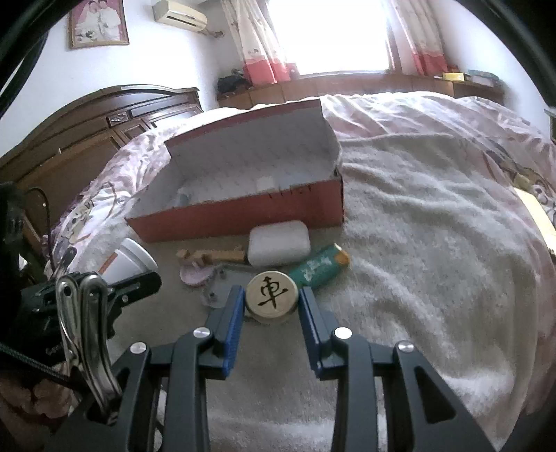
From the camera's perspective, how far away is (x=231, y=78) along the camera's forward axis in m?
2.022

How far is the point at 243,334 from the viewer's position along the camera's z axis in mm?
151

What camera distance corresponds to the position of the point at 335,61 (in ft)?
6.325

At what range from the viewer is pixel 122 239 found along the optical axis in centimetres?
30.4

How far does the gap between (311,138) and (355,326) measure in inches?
10.50

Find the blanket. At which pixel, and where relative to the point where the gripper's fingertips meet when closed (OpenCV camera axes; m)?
(417, 243), offset (0.132, -0.031, 0.028)

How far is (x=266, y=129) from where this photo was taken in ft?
0.962

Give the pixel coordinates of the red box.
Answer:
(243, 195)

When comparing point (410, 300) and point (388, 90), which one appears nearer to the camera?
point (410, 300)

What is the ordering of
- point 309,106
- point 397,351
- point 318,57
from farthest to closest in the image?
1. point 318,57
2. point 309,106
3. point 397,351

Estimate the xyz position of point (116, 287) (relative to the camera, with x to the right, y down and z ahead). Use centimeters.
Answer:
(-10.9, 3.5, 12.0)

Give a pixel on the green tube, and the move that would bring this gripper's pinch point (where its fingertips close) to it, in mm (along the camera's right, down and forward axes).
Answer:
(318, 269), offset (37, -12, 32)

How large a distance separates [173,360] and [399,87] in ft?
8.862

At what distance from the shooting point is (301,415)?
9.9 cm

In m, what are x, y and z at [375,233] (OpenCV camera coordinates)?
(0.099, -0.004, 0.181)

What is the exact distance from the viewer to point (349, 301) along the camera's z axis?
0.478 feet

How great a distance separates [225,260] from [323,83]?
242.6 cm

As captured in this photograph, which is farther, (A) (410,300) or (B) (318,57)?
(B) (318,57)

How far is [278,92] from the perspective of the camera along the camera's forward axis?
78.23 inches

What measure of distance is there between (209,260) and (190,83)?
88.07 inches
